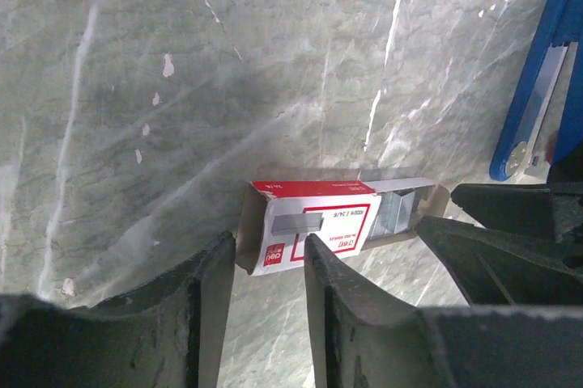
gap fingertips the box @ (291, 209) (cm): 1.7
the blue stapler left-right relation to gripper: right
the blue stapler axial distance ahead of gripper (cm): 14.0
